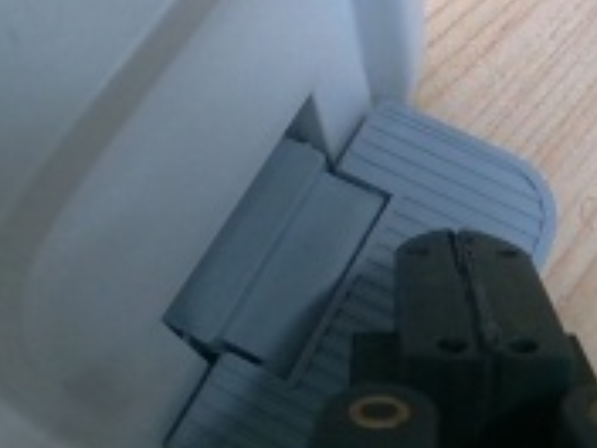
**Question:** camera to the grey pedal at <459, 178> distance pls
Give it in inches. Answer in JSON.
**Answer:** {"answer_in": 4.6}

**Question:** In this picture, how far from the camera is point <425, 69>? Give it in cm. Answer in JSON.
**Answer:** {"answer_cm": 14.3}

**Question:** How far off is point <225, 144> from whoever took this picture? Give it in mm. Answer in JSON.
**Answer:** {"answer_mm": 89}

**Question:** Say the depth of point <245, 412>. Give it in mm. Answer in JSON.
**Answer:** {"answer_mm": 91}

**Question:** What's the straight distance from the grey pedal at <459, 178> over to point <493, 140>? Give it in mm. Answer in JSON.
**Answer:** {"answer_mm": 21}

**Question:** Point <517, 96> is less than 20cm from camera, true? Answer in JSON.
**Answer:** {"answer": true}

